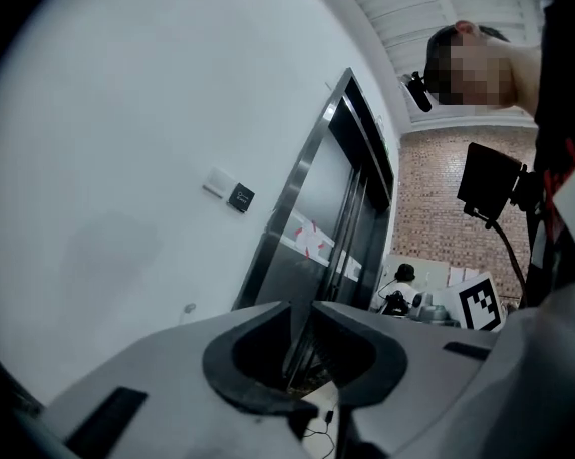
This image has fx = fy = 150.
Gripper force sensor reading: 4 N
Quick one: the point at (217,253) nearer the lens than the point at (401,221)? yes
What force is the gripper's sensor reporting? 4 N
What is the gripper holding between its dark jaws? Nothing
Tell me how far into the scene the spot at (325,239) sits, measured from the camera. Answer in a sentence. Relative to the camera, the spot at (325,239) sits at a depth of 125.2 centimetres.
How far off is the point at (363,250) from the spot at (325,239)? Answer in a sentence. The vector from the spot at (325,239) to the point at (363,250) has a length of 92.7 centimetres.
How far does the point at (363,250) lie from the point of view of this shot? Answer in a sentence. From where the picture was taken, the point at (363,250) is about 184.6 centimetres away.
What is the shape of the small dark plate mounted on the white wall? Roughly square
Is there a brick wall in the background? Yes, there is a brick wall in the background.
